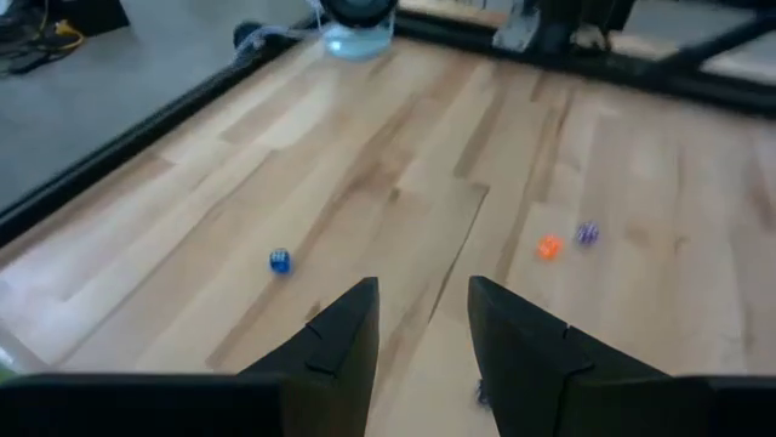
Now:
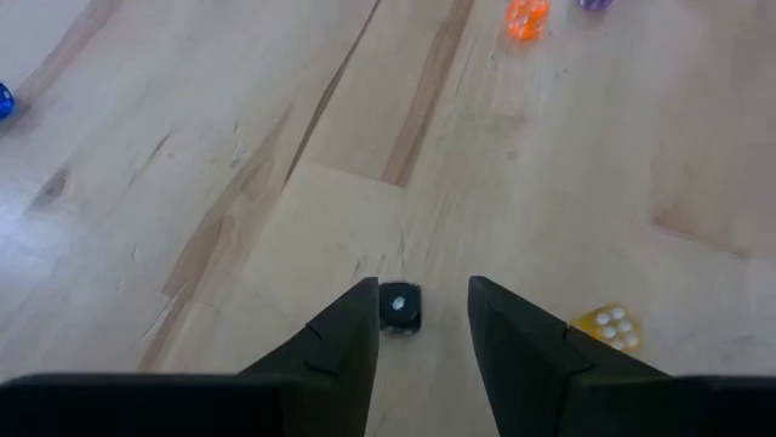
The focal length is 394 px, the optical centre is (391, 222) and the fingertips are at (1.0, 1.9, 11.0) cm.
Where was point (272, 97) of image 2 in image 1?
[419, 275]
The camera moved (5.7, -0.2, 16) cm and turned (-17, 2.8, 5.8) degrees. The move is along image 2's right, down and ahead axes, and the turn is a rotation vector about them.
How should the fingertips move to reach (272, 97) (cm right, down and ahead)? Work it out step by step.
Same point in image 1: (419, 275)
Lens distortion: small
With the camera's turn undone = (419, 275) rotated by (17, -2.8, -5.8) degrees = (399, 155)
Parallax in x = 399 - 272 = 127 px
Pixels from centre = 399 - 391 = 8 px
Depth = (focal length * move right - pixels from centre * move ahead) / parallax = (394 * 5.7 - 8 * 16) / 127 = (2245.8 - 128) / 127 = 2117.8 / 127 = 16.7 cm
Right of the camera = (x - centre x) * depth / focal length = (272 - 391) * 16.7 / 394 = -5.0 cm
Down from the camera = (y - centre y) * depth / focal length = (97 - 222) * 16.7 / 394 = -5.3 cm
Offset = (right, down, depth) - fingertips = (-5.0, -5.3, 16.7) - (1.0, 1.9, 11.0) = (-6.0, -7.2, 5.7) cm
Would the fingertips close on that exact spot? no
